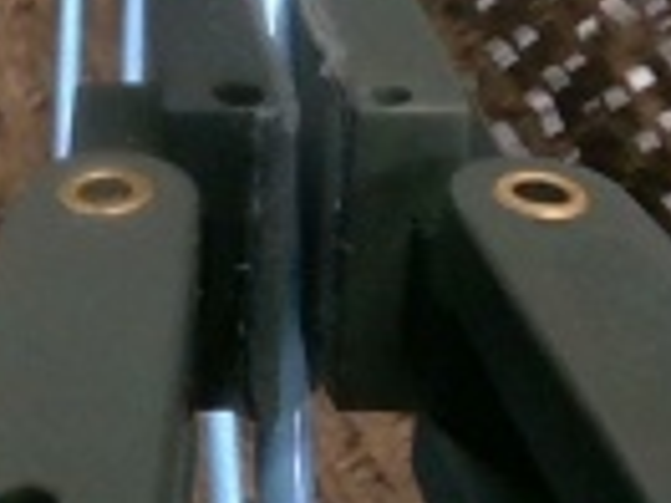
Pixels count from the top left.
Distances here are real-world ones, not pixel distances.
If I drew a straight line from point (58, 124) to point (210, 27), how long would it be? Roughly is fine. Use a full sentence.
Measured in 3D, the distance from point (58, 124) to point (210, 27) is 14 centimetres.
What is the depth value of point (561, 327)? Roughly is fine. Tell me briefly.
The camera's distance to point (561, 327) comes out to 7 centimetres.
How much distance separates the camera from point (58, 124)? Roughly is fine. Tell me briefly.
By my estimate, point (58, 124) is 23 centimetres from the camera.
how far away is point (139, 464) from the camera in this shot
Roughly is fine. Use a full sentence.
The estimated depth of point (139, 464) from the camera is 6 centimetres.
